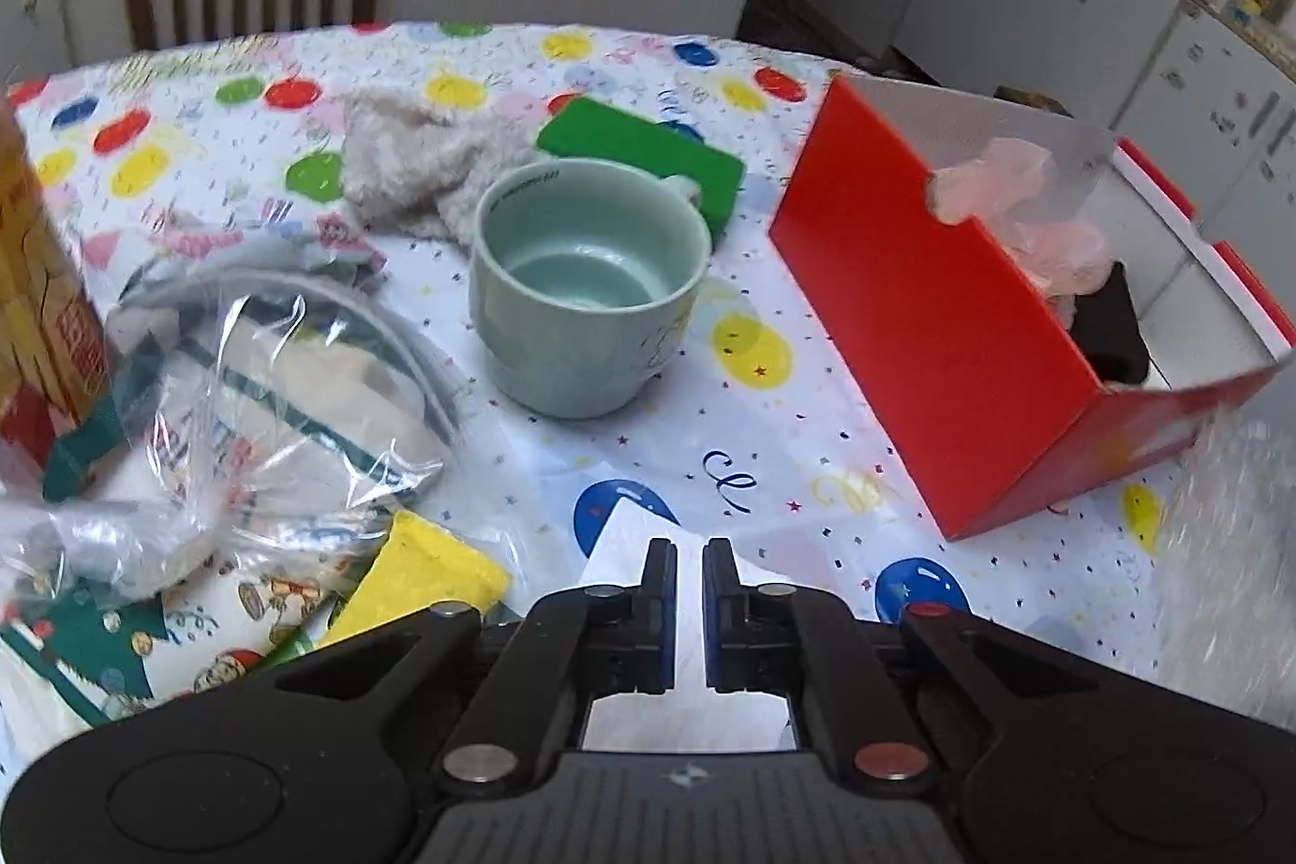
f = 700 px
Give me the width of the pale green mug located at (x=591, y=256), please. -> Approximately 7.5 cm
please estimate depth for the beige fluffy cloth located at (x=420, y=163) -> Approximately 29.0 cm
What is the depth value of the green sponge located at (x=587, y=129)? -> Approximately 34.5 cm
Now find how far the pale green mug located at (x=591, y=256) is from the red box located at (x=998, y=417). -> Approximately 17.5 cm
